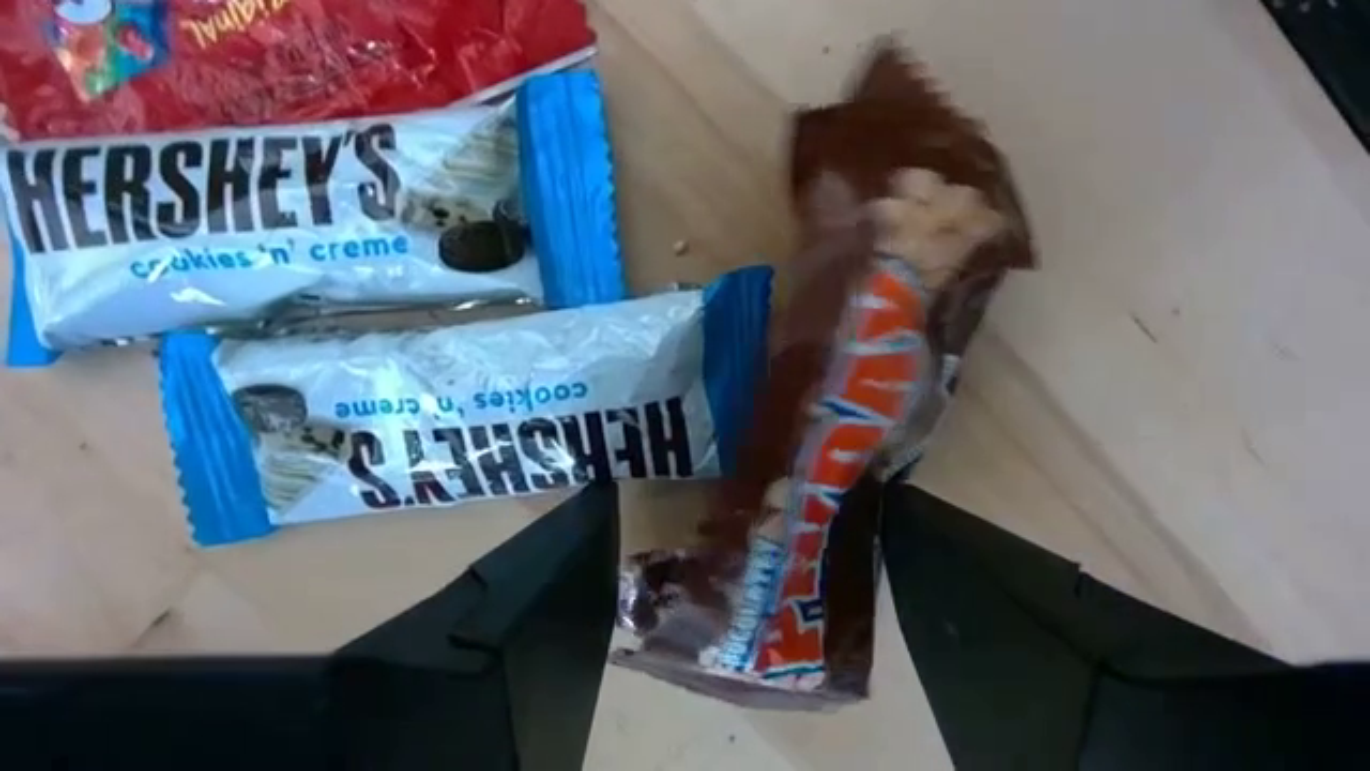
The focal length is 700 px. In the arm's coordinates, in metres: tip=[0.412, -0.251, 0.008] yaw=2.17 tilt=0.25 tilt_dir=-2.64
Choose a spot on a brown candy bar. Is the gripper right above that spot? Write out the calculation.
Brown candy bar: at (750, 607)
Where the gripper would land: (755, 513)
Gap right in the image ≈ -0.003 m
Gap up in the image ≈ -0.009 m
Image right, in the arm's axes = (cos(yaw), sin(yaw)) = (cos(2.17), sin(2.17)) = (-0.564, 0.826)
Image up, in the arm's axes = (-sin(yaw), cos(yaw)) = (-0.826, -0.564)
Move = gap right × image right + gap up × image up = -0.003 × (-0.564, 0.826) + (-0.009) × (-0.826, -0.564) = (0.009, 0.003) m
Target = tip + move = (0.412, -0.251) + (0.009, 0.003) = (0.421, -0.248) m
Length of the move = √(0.009² + 0.003²) = 0.009 m
Lined up (within 0.02 m)? 0.009 < 0.02, so yes
